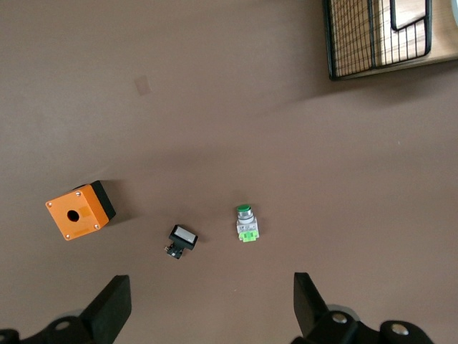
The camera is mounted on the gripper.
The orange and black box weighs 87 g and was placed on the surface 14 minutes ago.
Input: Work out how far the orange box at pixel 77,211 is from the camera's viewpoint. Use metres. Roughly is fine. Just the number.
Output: 0.47
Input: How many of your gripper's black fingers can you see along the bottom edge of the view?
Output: Two
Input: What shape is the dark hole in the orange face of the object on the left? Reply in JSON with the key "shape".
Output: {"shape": "round"}
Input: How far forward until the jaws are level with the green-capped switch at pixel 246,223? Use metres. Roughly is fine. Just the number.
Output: 0.34
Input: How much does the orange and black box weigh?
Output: 87 g
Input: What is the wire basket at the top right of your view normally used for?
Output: Holding or storing things
